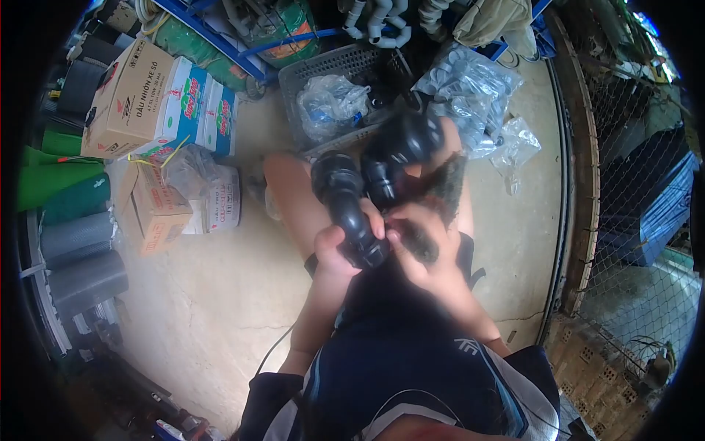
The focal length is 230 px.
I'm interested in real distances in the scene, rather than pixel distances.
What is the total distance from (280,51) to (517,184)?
1.215m

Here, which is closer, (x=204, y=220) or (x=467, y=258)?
(x=467, y=258)

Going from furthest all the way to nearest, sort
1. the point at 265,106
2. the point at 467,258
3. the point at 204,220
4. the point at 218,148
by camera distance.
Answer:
the point at 265,106 → the point at 218,148 → the point at 204,220 → the point at 467,258

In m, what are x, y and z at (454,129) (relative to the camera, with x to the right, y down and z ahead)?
(0.222, -0.222, 0.490)

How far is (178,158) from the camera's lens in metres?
0.614

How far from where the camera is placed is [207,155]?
70.1 cm

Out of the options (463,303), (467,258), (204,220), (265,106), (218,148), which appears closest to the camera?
(463,303)

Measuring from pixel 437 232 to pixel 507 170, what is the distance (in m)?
0.968

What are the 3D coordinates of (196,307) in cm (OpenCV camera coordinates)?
(-108.1, 56.4, 108.6)

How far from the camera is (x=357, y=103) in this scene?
0.832 m

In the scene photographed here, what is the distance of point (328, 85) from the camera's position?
32.11 inches

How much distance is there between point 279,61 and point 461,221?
3.102 ft

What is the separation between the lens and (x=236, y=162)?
98.0 centimetres

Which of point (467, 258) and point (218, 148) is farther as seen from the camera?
point (218, 148)

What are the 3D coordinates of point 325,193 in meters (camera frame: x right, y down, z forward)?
(-0.034, -0.024, 0.201)

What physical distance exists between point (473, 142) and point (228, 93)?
1.126 m

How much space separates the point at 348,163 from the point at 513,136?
104.7 cm

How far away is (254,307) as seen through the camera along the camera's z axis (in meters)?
1.054

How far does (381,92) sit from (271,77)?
567 mm

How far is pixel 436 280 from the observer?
0.230 m

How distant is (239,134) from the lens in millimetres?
983

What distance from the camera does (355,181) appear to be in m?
0.217

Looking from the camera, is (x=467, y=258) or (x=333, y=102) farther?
(x=333, y=102)
